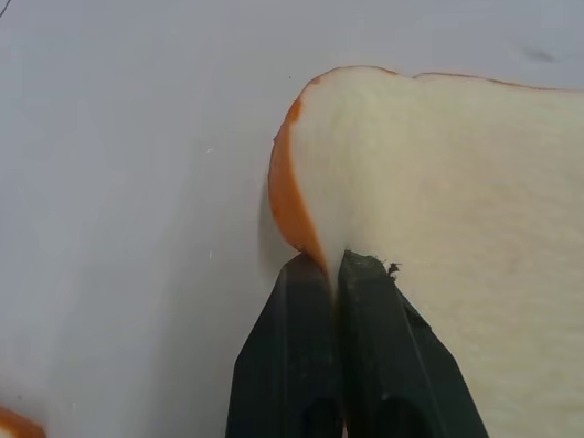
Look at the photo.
> Measure the spot at (x=146, y=322) to the spot at (x=464, y=215), straight line.
(1) 90mm (2) 175mm
1
> What is the distance between the spot at (x=234, y=391) and the spot at (x=561, y=286), measured point to point?
(1) 78mm (2) 313mm (3) 156mm (4) 628mm
1
> I'm trying to figure out if the spot at (x=309, y=295) or the spot at (x=561, y=286) is closer to the camera. Which?
(1) the spot at (x=309, y=295) (2) the spot at (x=561, y=286)
1
> Estimate the distance that separates the spot at (x=309, y=295) and the spot at (x=491, y=387).
(1) 25mm (2) 43mm
2
> Depth estimate for the spot at (x=234, y=391), please.
(1) 63mm (2) 42mm
1
> Who is nearer to the camera, the spot at (x=464, y=215) or the spot at (x=491, y=387)?
(1) the spot at (x=464, y=215) (2) the spot at (x=491, y=387)
2
> What is the distance between the camera and the spot at (x=127, y=326)?
(1) 221mm (2) 122mm (3) 402mm (4) 67mm
2
> Tell me the distance from the viewpoint to the spot at (x=146, y=322).
(1) 68mm (2) 122mm (3) 38mm
2
